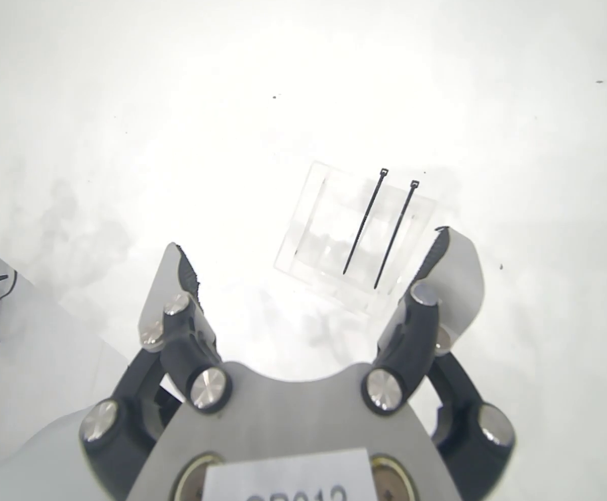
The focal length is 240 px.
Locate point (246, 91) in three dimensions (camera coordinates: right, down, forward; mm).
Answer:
(-56, -161, 217)

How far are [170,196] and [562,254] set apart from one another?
35.9cm

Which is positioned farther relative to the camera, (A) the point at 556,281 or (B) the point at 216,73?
(B) the point at 216,73

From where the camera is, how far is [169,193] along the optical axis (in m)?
0.262

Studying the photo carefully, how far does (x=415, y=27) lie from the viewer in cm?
16.7

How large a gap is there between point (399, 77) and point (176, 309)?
22.5cm

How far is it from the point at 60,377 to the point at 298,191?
7.882ft

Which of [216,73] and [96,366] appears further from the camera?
[96,366]

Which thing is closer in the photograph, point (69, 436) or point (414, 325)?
point (414, 325)

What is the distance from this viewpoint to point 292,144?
0.211 metres

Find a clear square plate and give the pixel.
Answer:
(307,220)

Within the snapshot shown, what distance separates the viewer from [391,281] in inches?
7.80

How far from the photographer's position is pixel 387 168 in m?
0.188

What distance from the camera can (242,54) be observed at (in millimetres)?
213

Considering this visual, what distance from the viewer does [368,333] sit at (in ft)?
0.688

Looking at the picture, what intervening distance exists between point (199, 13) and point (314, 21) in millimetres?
133

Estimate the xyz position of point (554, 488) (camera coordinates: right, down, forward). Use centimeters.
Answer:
(18.5, 17.5, 17.6)

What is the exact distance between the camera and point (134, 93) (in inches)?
10.18

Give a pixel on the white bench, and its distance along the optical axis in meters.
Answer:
[129,103], 0.263 meters
